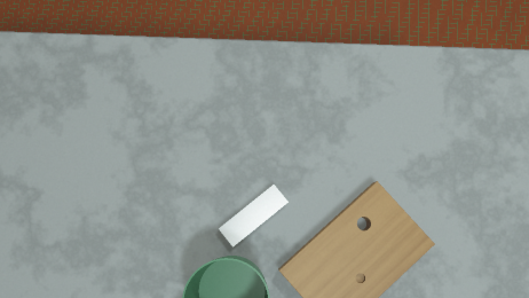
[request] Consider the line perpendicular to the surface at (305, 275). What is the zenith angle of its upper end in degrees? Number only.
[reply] 0
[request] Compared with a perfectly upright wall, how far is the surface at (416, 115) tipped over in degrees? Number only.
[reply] 90
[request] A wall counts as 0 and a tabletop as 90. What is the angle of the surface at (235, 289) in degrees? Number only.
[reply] 90
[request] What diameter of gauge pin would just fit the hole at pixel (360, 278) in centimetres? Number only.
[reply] 1
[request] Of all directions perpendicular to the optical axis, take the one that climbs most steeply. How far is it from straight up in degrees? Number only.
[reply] 80
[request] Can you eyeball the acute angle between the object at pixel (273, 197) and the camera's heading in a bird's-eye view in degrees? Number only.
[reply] 50
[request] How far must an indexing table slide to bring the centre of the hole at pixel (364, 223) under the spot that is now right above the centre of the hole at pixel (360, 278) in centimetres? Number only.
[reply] 5
